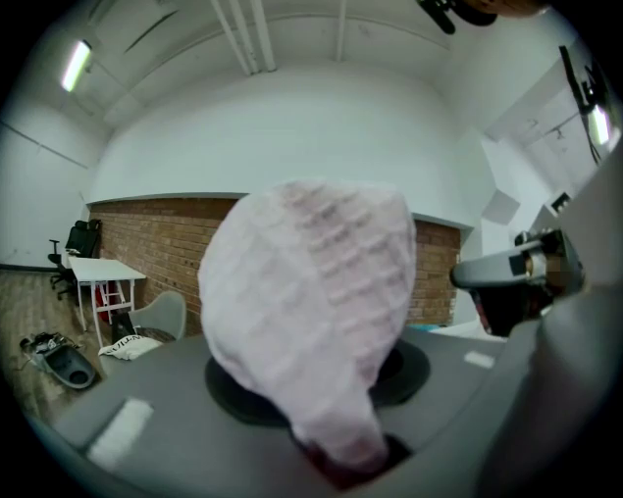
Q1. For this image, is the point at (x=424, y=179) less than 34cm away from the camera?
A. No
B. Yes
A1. A

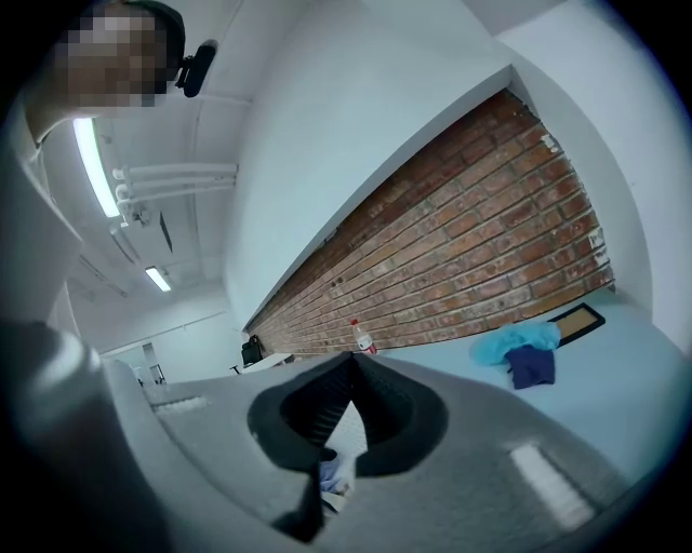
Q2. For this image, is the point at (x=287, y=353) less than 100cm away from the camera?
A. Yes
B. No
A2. B

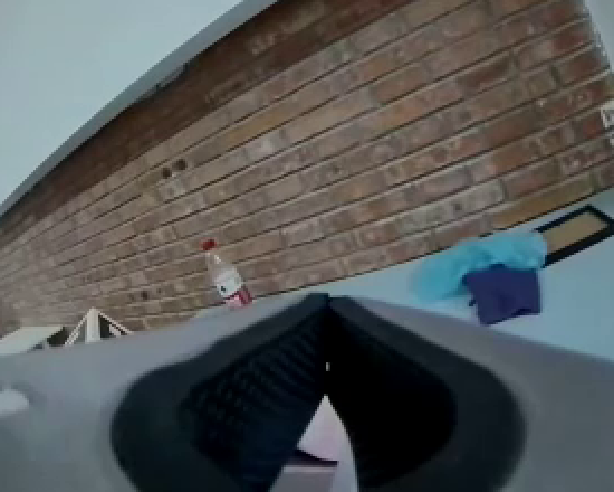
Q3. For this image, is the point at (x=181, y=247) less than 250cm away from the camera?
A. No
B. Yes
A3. B

